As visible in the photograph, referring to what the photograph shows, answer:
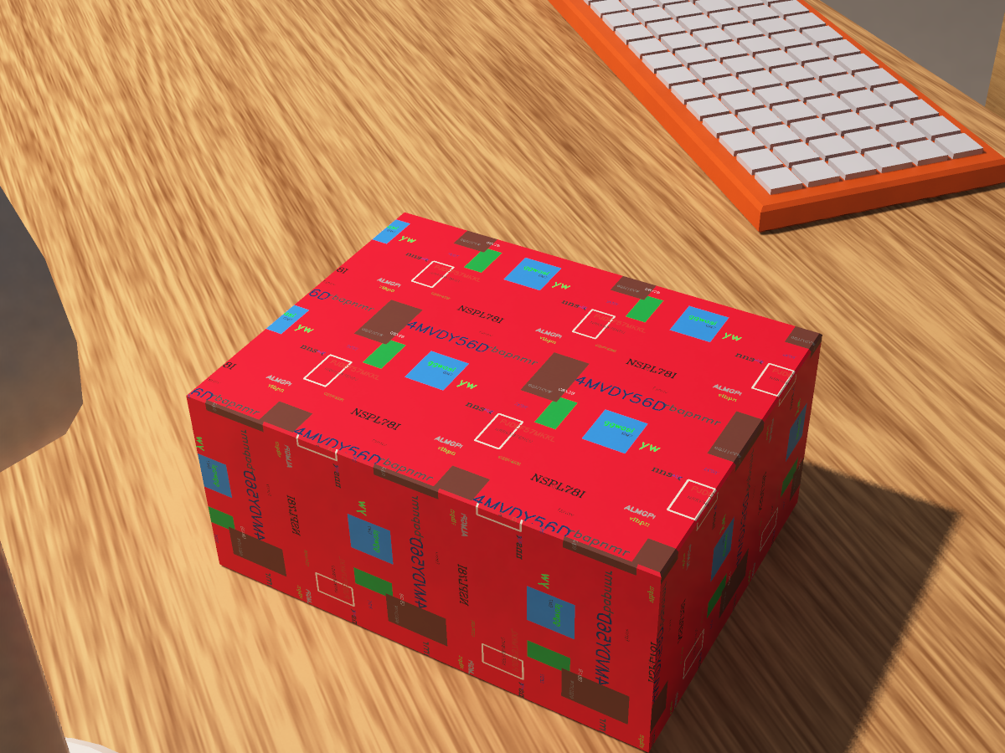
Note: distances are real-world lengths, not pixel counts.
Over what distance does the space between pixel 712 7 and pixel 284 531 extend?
47.6 cm

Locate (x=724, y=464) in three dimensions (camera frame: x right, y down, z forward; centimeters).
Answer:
(6.4, 2.5, 40.4)

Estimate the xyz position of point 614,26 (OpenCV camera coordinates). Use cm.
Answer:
(6.2, -19.4, 78.2)

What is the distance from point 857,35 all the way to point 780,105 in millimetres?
136

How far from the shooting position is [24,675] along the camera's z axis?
29.7 centimetres

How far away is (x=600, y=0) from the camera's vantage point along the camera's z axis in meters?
0.81

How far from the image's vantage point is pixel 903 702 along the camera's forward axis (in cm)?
42.9

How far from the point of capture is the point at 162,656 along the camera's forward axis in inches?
17.66

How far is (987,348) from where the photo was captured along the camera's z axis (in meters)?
0.57

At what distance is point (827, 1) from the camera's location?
102.96 inches

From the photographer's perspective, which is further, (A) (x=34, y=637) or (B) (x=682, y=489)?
(A) (x=34, y=637)

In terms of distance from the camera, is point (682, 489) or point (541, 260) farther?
point (541, 260)

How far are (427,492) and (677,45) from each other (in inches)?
17.08

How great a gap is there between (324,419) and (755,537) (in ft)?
0.47

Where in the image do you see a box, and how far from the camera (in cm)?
[512, 464], 40.5 cm

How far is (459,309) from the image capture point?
18.41 inches

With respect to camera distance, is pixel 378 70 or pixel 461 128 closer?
pixel 461 128

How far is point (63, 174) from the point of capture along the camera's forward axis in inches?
27.41
